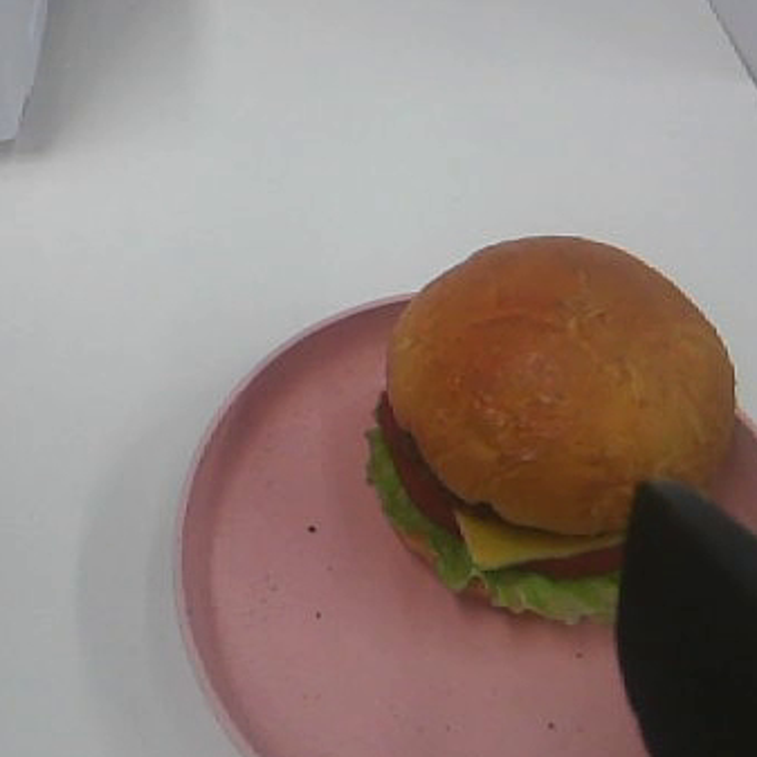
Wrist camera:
**In the wrist camera, up or down from the end effector centerline, how far is the pink plate seen at (284, 641), in centimeters?**
Down by 16.8 centimeters.

**Is the burger seen at (562, 380) to the gripper's left or to its right?**
Right.

**How much more must the gripper move forward for its fingers to be level with the burger seen at (562, 380), in centimeters?**
~18.1 centimeters.

